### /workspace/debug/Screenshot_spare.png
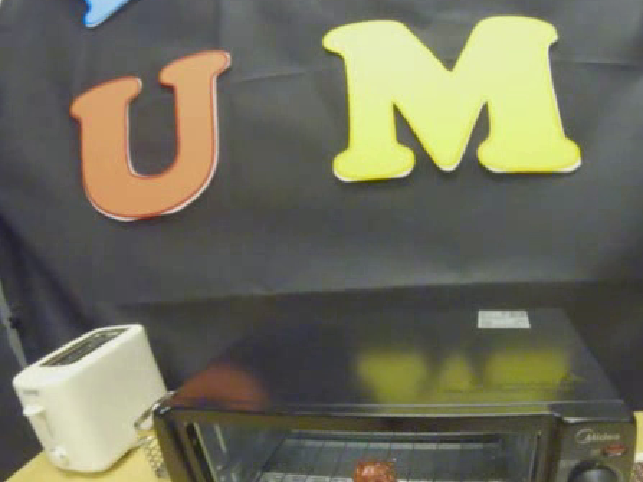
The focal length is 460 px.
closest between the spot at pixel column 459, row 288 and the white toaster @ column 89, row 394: white toaster @ column 89, row 394
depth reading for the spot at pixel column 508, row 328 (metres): 0.377
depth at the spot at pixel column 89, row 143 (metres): 0.750
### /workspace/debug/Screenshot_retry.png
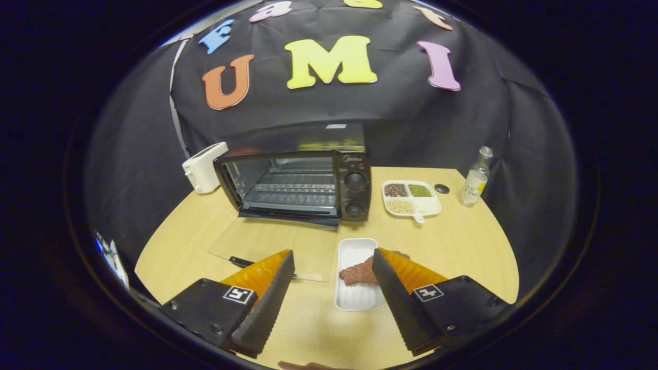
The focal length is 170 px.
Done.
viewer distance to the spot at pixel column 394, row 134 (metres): 0.597
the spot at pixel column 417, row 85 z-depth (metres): 0.448
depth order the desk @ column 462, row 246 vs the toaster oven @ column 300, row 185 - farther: toaster oven
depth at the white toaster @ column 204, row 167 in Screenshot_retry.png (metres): 0.475
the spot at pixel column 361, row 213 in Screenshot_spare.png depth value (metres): 0.663
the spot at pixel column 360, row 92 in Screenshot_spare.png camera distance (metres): 0.654
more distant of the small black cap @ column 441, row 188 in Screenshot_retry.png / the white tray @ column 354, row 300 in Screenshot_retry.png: small black cap
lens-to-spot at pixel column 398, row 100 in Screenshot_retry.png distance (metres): 0.511
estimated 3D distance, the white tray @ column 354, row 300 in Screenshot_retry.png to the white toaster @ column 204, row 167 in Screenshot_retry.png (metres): 0.654
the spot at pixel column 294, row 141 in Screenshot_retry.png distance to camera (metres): 0.324
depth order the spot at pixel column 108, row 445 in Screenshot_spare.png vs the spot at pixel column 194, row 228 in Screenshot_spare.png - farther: spot at pixel column 194, row 228 in Screenshot_spare.png
